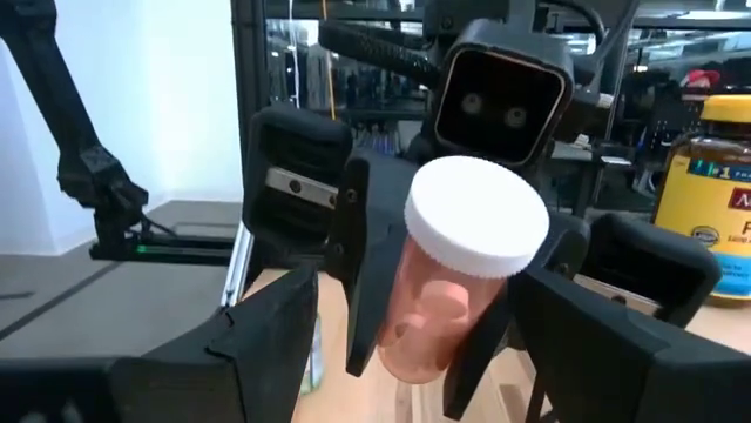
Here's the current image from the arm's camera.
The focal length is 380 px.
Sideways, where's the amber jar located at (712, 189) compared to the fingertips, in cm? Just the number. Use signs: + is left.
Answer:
-19.5
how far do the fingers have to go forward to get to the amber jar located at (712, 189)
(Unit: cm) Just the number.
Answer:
13.1
